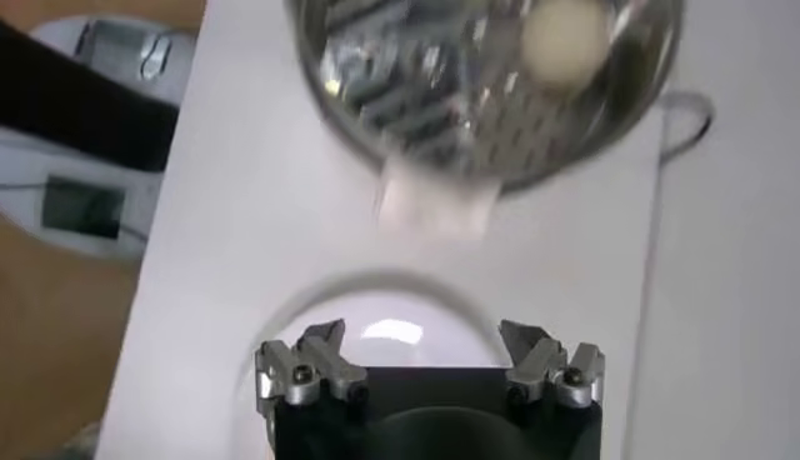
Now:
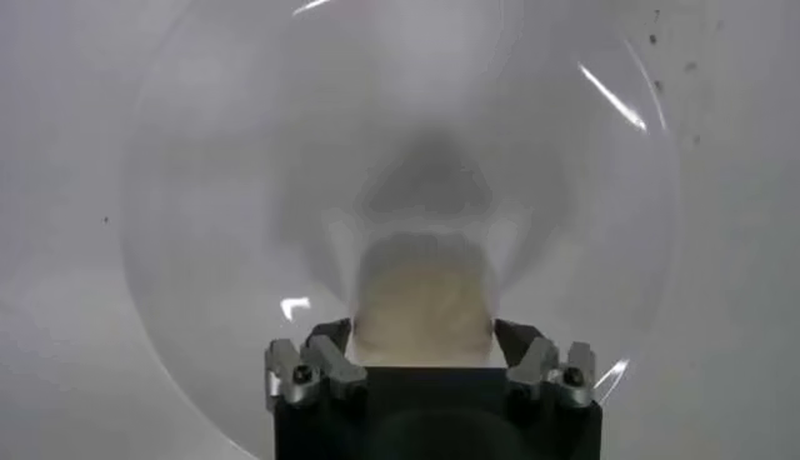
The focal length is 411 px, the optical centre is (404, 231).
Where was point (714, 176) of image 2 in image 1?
hidden
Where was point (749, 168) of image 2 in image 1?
hidden
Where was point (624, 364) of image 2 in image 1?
out of view
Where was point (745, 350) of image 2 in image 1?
out of view
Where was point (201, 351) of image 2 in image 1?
out of view
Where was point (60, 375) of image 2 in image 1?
out of view
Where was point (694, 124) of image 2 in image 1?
hidden
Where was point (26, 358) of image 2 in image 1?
out of view
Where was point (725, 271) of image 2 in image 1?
out of view
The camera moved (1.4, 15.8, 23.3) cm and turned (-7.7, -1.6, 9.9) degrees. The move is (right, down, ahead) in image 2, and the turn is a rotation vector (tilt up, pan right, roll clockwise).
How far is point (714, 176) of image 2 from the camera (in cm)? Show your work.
Match in image 1: hidden, so can't triangulate
Estimated depth ≈ 26.2 cm
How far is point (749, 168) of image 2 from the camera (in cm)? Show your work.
Match in image 1: hidden, so can't triangulate
Estimated depth ≈ 26.3 cm
